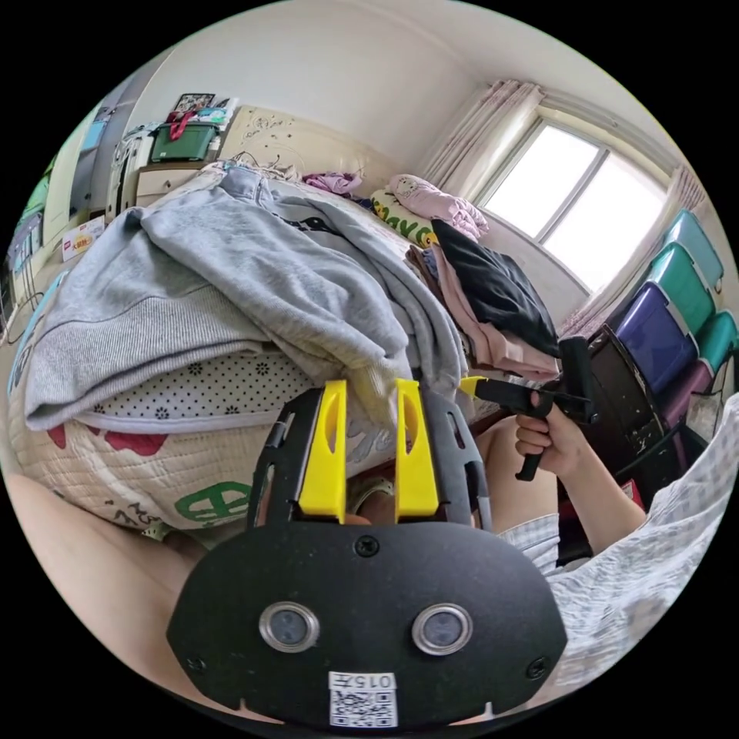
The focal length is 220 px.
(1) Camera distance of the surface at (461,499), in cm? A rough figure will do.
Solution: I'd say 6 centimetres.
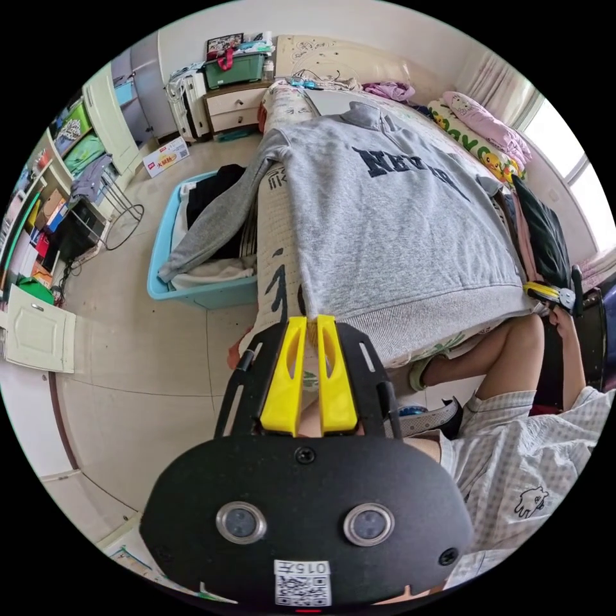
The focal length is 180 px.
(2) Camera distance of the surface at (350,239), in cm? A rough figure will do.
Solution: I'd say 22 centimetres.
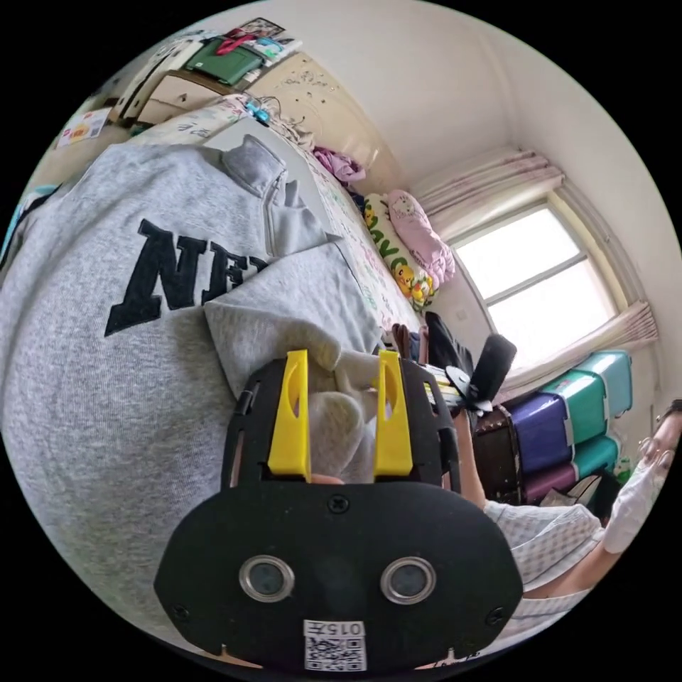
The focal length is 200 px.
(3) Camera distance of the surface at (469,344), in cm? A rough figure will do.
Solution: I'd say 159 centimetres.
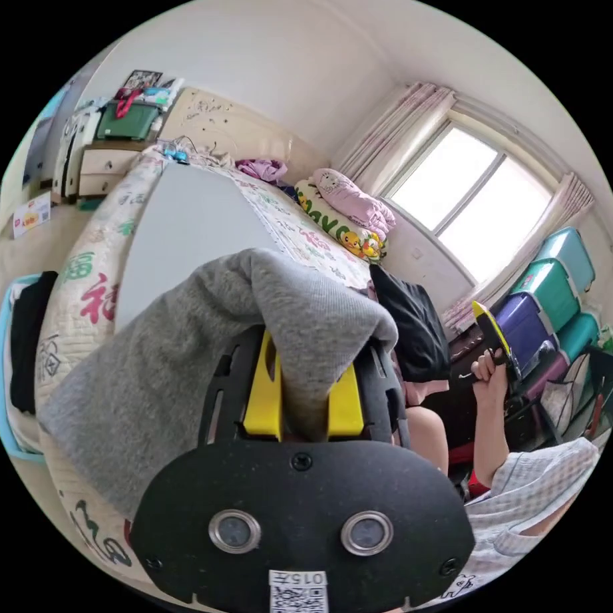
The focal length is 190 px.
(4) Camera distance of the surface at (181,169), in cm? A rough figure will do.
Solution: I'd say 77 centimetres.
